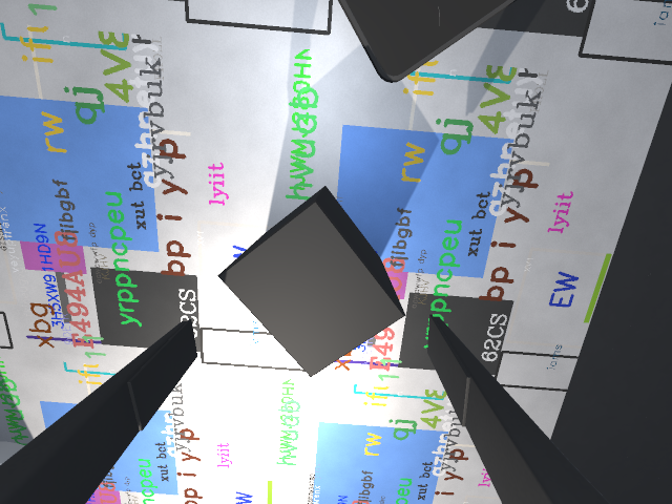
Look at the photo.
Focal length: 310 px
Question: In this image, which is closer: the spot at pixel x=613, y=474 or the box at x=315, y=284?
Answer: the box at x=315, y=284

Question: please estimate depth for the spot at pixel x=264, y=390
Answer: 24.3 cm

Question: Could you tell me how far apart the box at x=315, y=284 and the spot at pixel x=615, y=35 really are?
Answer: 22.2 cm

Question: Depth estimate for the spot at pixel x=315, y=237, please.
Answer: 12.2 cm

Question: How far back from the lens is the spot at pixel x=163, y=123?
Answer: 19.1 cm

